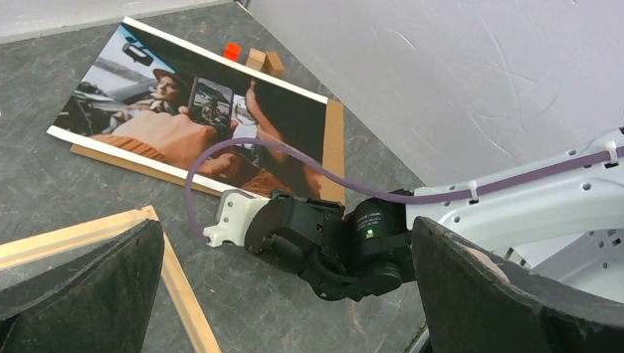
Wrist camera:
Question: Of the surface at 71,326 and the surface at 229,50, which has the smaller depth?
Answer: The surface at 71,326.

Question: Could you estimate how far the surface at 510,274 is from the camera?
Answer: 9.6 centimeters.

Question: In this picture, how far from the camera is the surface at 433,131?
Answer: 81.6 centimeters.

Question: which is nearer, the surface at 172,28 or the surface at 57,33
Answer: The surface at 57,33.

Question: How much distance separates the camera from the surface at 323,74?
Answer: 90.8 centimeters.

